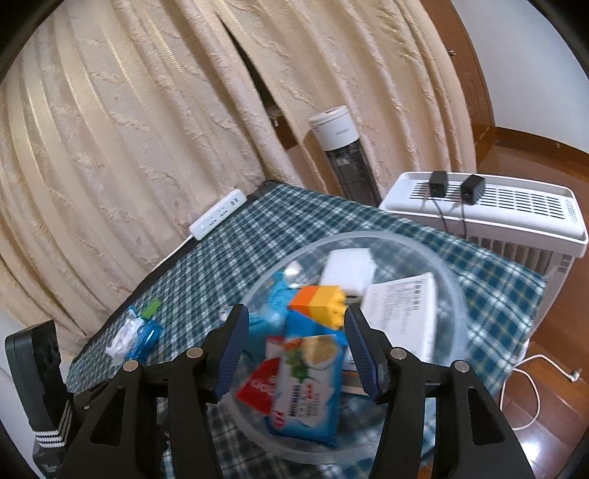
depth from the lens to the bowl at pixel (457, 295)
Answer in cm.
13 centimeters

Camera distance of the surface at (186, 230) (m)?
0.62 meters

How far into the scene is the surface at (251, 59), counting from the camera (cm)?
44 centimeters

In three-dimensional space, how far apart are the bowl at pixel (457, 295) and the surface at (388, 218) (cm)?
17 centimeters

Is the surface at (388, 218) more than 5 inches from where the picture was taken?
Yep

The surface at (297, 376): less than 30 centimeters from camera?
Yep

